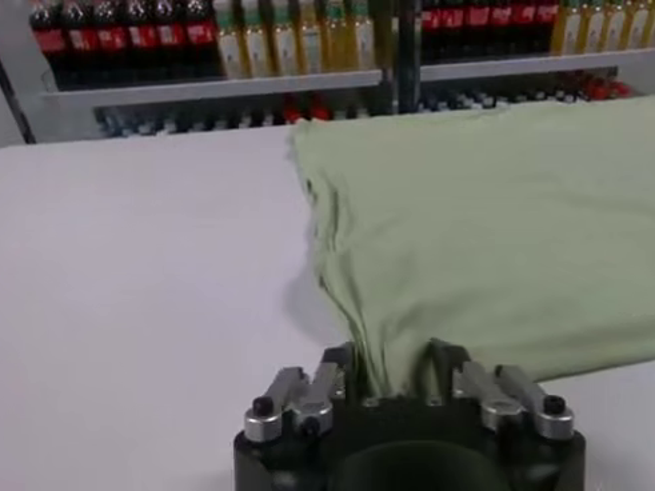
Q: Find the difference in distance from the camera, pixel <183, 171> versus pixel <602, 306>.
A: 0.220 meters
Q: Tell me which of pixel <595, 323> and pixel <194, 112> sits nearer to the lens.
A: pixel <595, 323>
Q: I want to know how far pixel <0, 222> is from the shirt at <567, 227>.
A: 0.488 meters
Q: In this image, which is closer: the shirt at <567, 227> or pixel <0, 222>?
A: the shirt at <567, 227>
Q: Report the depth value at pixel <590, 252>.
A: 0.308 meters
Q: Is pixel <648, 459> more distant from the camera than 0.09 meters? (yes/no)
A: yes
